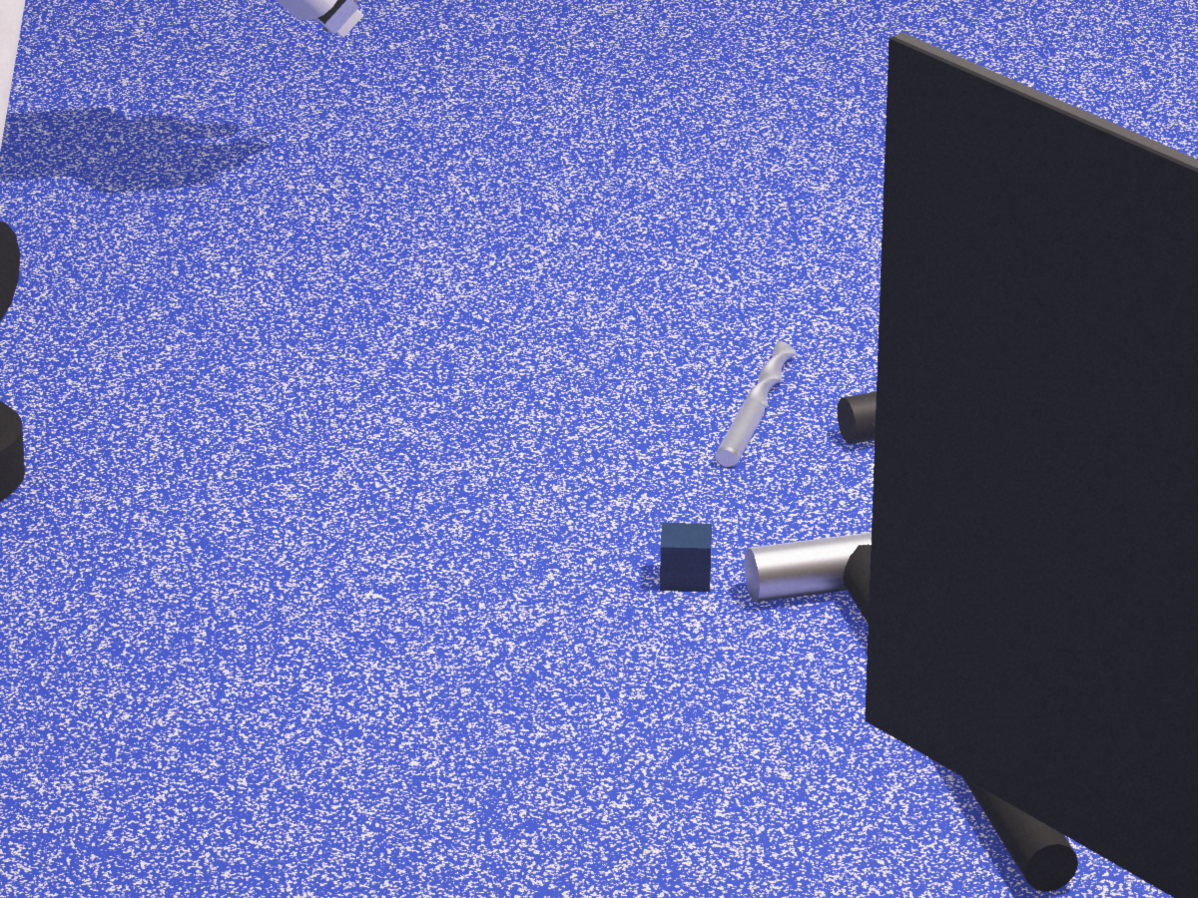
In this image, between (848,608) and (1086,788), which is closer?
(1086,788)

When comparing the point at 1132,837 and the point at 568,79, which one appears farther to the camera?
the point at 568,79

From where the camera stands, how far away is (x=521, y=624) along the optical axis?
7.627 ft

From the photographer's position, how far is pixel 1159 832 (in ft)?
6.407

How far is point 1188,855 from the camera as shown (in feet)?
6.377

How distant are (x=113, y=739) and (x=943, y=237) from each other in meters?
0.516

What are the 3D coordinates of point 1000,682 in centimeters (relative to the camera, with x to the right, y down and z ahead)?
(16.8, 9.8, 200.0)

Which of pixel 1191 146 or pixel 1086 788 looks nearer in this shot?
pixel 1086 788

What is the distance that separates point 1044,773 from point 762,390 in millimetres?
558

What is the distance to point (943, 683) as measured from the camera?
2.030 meters

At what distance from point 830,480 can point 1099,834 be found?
1.643ft

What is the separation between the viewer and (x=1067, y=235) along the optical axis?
6.176ft

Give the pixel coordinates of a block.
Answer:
[685,557]

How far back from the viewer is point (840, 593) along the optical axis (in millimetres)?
2352

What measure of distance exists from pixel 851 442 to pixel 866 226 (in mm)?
267

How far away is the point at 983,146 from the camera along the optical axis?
190.3 centimetres

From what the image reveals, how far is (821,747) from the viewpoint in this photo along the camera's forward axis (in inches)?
87.63

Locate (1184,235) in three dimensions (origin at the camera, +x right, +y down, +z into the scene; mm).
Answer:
(224, -81, 1832)
